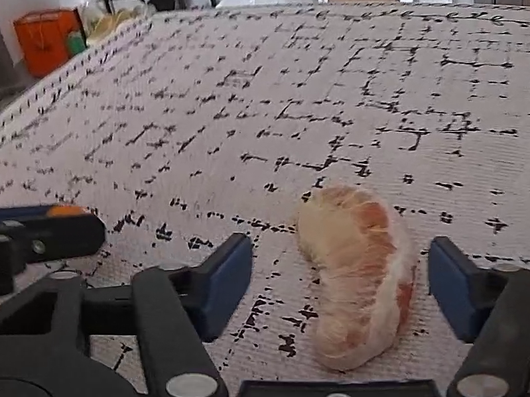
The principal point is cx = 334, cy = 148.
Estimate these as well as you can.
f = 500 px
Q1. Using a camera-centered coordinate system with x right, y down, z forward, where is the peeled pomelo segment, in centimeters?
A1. (0.7, 5.5, 17.8)

